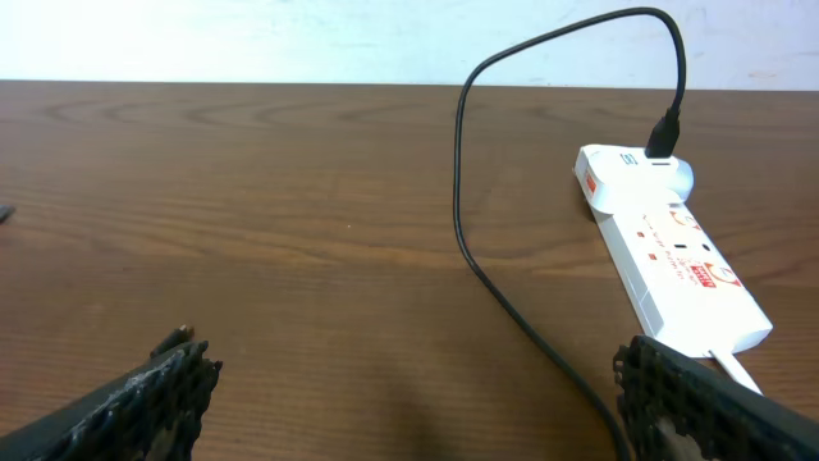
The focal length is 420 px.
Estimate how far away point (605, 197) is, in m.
0.298
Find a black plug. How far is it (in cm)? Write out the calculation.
Pixel: (660, 145)
Opposite edges: (655, 157), (675, 110)
Apparent size = √((675 − 655)² + (157 − 110)²) = 51 px
Real size ≈ 3.4 cm
Depth = focal length × real size ÷ apparent size = 420 × 3.4 ÷ 51 = 28.0 cm
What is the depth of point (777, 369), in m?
0.231
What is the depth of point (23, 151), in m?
0.457
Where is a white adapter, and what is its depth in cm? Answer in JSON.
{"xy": [700, 315], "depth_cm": 23.2}
